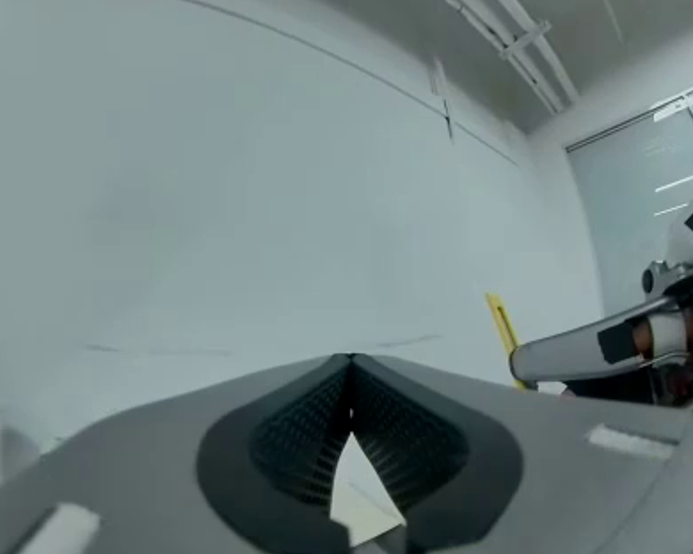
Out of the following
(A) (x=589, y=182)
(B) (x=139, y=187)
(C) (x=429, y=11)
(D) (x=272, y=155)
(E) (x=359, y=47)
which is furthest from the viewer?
(A) (x=589, y=182)

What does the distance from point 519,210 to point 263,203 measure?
149.6 centimetres

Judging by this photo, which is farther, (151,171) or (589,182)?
(589,182)

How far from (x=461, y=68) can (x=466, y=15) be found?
52.4 centimetres

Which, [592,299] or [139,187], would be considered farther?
[592,299]

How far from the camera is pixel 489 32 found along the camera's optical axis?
102.6 centimetres

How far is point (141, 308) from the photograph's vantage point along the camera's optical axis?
481 mm

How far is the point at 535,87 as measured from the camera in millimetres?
1353

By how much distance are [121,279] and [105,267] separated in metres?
0.043

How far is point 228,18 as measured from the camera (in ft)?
2.015

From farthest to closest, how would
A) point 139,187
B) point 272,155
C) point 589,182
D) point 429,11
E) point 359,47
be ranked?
point 589,182 > point 429,11 > point 359,47 > point 272,155 > point 139,187

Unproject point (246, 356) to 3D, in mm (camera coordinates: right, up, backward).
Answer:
(-222, -181, -585)

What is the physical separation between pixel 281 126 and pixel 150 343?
25.77 inches

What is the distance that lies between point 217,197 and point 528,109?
255.9 centimetres

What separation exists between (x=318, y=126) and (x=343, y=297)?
1.765ft

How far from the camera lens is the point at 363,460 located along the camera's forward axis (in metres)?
0.687

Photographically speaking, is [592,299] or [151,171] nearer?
[151,171]

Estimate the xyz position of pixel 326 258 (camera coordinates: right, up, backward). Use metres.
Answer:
(-0.055, 0.049, -0.719)

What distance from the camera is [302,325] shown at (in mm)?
664

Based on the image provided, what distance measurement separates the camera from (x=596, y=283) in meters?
1.511

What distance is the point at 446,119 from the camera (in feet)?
3.829

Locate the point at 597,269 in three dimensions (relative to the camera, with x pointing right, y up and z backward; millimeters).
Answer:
(1785, -22, -1506)

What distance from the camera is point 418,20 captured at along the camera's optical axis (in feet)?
4.167
